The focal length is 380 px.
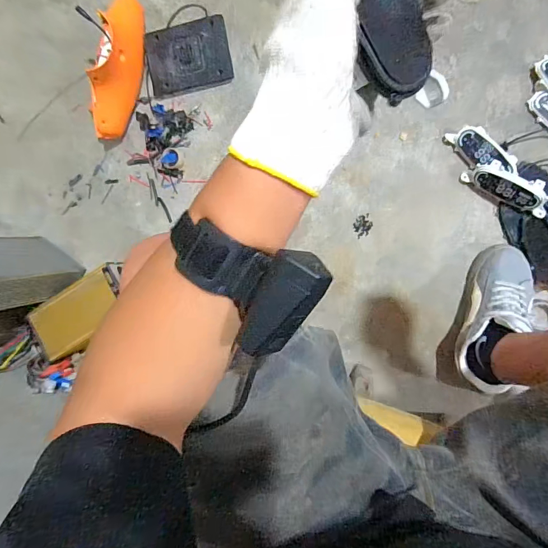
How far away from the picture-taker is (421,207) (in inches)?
28.05

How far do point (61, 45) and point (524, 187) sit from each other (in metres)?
1.019

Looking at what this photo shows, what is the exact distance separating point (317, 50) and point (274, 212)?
9.2 cm

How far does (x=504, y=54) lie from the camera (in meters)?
0.673

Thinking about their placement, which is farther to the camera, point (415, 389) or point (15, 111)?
point (15, 111)

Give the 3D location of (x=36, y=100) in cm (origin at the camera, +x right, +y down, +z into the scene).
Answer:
(-54.7, -40.2, 85.7)

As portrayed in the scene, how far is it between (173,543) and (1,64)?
105.2 centimetres

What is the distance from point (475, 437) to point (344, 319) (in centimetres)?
35.2

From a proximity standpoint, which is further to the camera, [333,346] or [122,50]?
[122,50]

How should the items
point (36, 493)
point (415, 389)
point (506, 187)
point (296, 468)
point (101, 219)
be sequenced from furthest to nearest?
point (101, 219)
point (415, 389)
point (506, 187)
point (296, 468)
point (36, 493)

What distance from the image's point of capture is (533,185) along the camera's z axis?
0.628 m

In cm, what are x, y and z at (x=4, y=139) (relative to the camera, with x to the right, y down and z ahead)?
(-61.2, -30.7, 85.2)

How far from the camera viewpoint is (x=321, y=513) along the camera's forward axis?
353mm

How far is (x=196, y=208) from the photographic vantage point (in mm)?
236

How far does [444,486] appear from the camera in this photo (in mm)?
396

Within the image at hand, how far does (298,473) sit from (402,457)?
0.475 feet

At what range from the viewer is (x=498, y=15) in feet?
2.192

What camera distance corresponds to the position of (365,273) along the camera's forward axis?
0.738 m

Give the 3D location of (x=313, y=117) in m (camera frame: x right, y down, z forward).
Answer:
(0.023, -0.089, 0.208)

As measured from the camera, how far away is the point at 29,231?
2.889 feet

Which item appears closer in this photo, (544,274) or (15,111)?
(544,274)

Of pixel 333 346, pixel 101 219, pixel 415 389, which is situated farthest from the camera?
pixel 101 219

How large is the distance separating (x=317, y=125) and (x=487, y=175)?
0.587 meters
